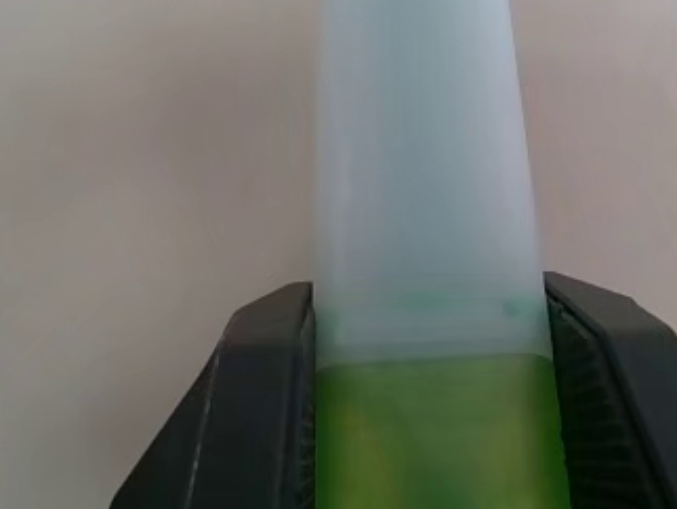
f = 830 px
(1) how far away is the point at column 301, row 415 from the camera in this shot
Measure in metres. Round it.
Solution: That's 0.07 metres.
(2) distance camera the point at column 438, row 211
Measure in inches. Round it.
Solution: Roughly 4 inches.
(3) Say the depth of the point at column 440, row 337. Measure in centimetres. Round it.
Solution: Close to 8 centimetres.
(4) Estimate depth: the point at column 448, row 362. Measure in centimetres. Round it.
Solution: Roughly 8 centimetres from the viewpoint.
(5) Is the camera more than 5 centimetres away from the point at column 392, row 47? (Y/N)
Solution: Y
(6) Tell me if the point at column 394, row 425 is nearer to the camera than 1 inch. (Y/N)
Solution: N
